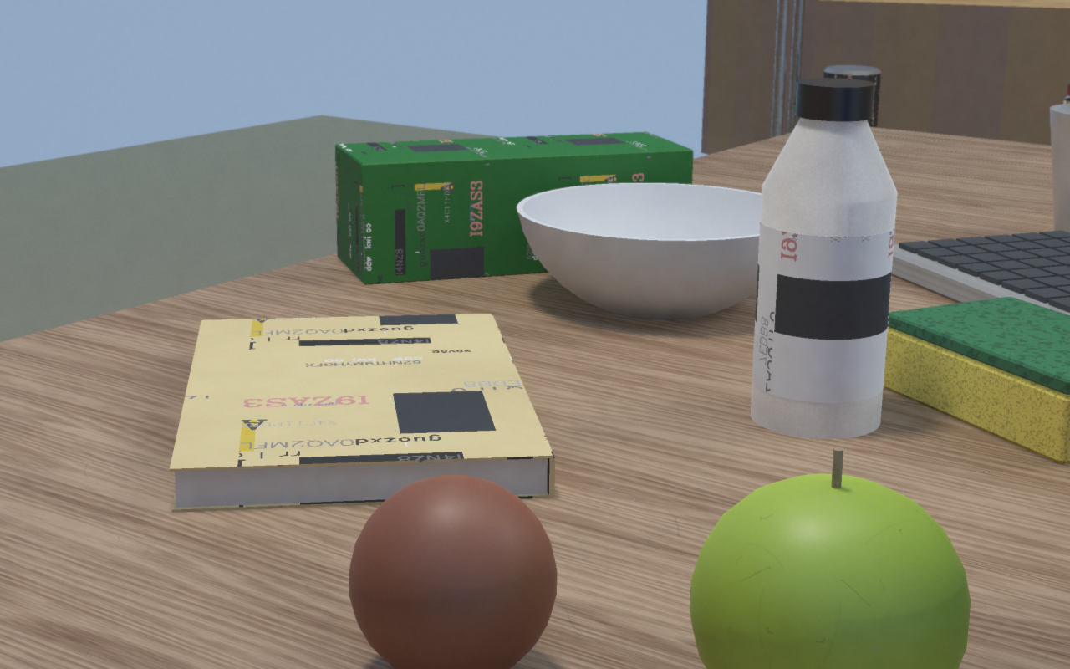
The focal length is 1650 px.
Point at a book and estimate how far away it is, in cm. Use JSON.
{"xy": [352, 412], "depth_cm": 62.5}
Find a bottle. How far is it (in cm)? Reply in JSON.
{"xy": [824, 270], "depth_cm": 63.3}
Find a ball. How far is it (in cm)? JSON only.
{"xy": [452, 576], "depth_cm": 42.1}
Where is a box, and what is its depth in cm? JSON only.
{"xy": [474, 198], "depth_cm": 89.0}
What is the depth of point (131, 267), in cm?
423.2
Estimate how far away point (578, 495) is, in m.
0.589
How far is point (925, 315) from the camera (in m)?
0.704
